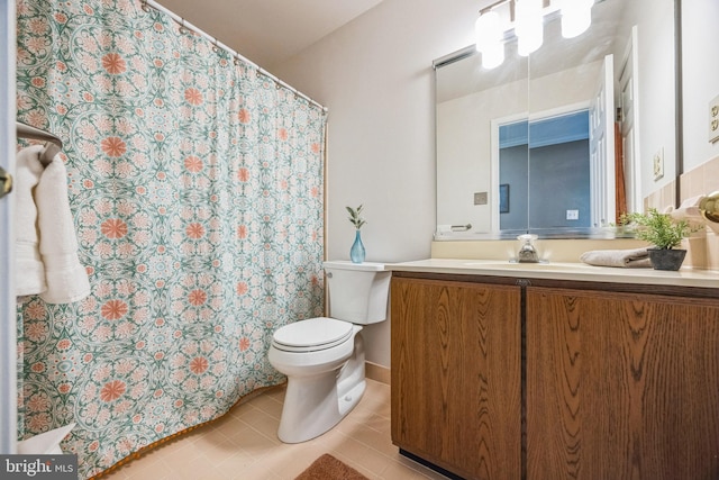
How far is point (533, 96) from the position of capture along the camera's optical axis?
4.43ft

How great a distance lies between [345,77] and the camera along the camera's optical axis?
2008mm

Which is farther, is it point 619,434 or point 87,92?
point 87,92

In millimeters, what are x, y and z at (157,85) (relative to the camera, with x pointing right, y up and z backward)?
(-875, 668, -1211)

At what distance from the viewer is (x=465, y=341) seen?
967 mm

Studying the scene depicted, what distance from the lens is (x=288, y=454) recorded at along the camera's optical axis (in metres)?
1.20

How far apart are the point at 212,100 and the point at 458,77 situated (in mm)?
1314

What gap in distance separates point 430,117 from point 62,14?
5.28 ft

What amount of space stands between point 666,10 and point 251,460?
2384 millimetres

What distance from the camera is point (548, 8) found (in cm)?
129

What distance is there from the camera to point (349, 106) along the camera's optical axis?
2.00 meters

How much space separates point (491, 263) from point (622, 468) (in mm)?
693

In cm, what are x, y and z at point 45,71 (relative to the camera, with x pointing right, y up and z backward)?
(-107, 57, -95)

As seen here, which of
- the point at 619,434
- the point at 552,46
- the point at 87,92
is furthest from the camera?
the point at 552,46

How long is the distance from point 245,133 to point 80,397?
134cm

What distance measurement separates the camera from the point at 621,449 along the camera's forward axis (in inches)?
28.8

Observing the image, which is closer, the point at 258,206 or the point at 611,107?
the point at 611,107

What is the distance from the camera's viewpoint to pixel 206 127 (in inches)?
54.7

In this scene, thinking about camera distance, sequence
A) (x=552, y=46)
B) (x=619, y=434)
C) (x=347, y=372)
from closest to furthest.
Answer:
(x=619, y=434) < (x=552, y=46) < (x=347, y=372)

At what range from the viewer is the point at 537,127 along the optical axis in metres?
1.33

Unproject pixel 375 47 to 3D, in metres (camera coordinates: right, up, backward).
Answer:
(0.11, 1.27, -1.84)

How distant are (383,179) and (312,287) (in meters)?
0.91

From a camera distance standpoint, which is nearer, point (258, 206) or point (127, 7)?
point (127, 7)
